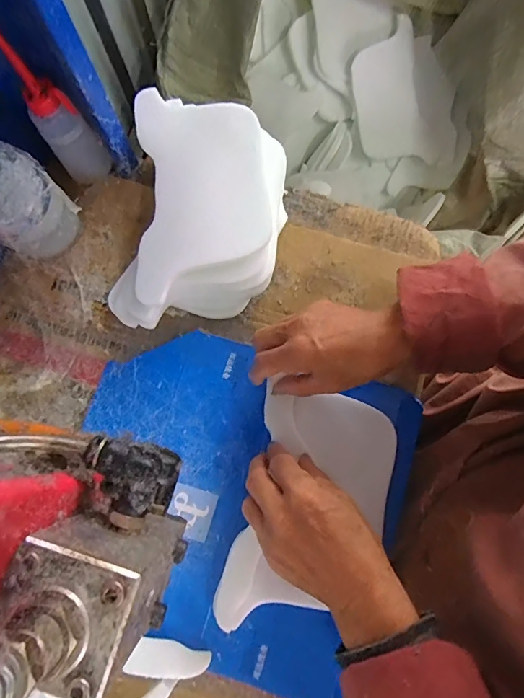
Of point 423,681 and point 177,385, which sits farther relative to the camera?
point 177,385

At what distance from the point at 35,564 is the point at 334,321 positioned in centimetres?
28.6

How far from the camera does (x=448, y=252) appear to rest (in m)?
0.624

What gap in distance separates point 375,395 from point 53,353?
0.342m

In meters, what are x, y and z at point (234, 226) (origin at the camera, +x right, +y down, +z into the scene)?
(-0.028, -0.124, 0.429)

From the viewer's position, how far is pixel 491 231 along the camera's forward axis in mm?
742

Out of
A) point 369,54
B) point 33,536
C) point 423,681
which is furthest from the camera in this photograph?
point 369,54

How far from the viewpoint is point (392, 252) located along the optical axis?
18.52 inches

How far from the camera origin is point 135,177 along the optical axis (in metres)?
0.504

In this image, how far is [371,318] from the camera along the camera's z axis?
359mm

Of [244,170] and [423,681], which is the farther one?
[244,170]

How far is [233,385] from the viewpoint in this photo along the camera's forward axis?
17.38 inches

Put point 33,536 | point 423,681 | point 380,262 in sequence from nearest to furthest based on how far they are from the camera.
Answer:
1. point 33,536
2. point 423,681
3. point 380,262

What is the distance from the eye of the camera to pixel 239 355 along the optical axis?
445mm

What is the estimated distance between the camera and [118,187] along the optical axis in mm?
498

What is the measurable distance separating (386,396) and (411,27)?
722 millimetres

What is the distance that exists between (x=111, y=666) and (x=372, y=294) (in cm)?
41.0

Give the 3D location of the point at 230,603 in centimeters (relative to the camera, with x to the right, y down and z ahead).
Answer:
(-2.8, 22.5, 37.3)

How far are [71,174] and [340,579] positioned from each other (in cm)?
49.7

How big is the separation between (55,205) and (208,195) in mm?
156

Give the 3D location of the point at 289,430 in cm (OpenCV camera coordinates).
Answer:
(2.6, 8.0, 41.0)

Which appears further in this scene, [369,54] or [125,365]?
[369,54]

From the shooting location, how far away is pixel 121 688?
378mm
